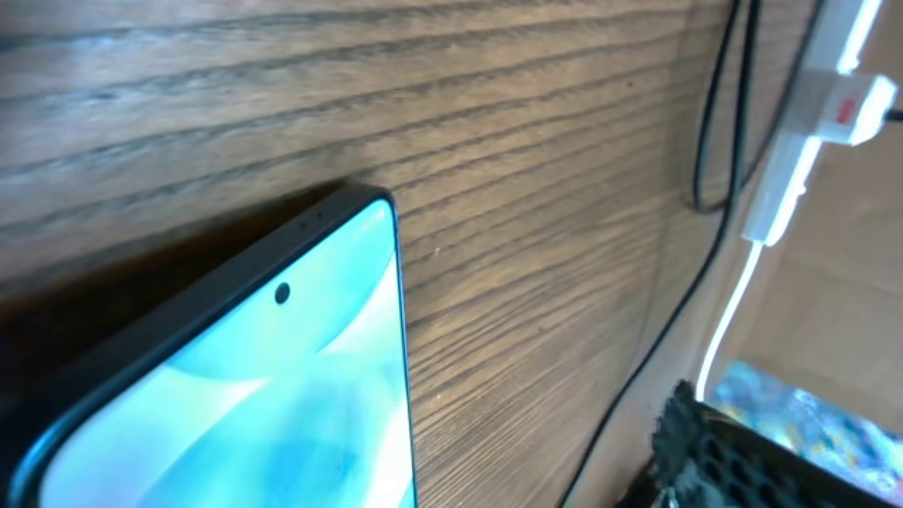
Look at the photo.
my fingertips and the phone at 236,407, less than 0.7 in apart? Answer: No
